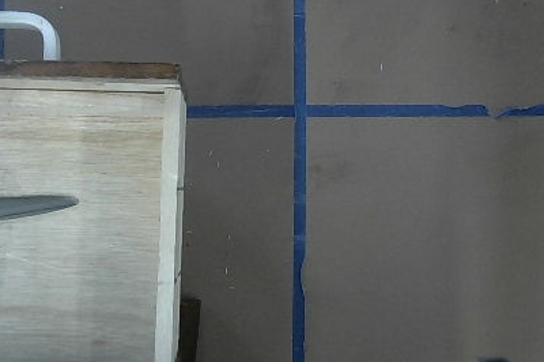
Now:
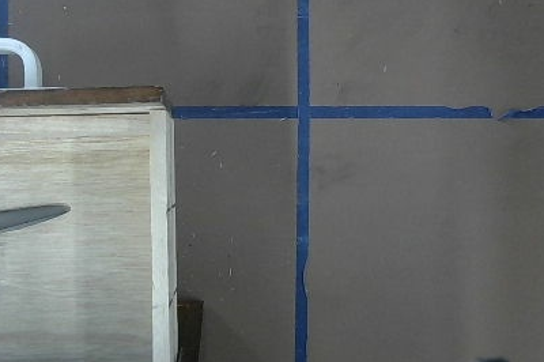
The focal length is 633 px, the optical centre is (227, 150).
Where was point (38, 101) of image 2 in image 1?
[57, 72]
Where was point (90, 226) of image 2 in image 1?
[98, 205]
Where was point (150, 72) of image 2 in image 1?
[163, 62]
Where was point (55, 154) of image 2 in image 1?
[67, 131]
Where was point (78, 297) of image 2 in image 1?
[82, 274]
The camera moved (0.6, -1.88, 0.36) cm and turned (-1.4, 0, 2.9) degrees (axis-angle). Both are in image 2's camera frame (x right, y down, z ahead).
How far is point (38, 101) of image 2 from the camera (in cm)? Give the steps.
Match in image 1: (57, 72)
Lens distortion: small
With the camera's turn undone = (57, 72) rotated by (1.4, 0, -2.9) degrees = (52, 65)
Parallax in y = 65 - 101 = -36 px
Pixels from centre = 65 - 150 = -85 px
Depth = (focal length × move down - pixels from centre × move ahead) / parallax = (633 × (-1.88) - (-85) × 0.36) / (-36) = (-1190.04 - (-30.6)) / (-36) = -1159.44 / (-36) = 32.2 cm
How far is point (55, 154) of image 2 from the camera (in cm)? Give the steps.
Match in image 1: (67, 131)
Lens distortion: small
With the camera's turn undone = (67, 131) rotated by (1.4, 0, -2.9) degrees = (66, 124)
Parallax in y = 124 - 154 = -30 px
Pixels from centre = 124 - 150 = -26 px
Depth = (focal length × move down - pixels from centre × move ahead) / parallax = (633 × (-1.88) - (-26) × 0.36) / (-30) = (-1190.04 - (-9.36)) / (-30) = -1180.68 / (-30) = 39.4 cm
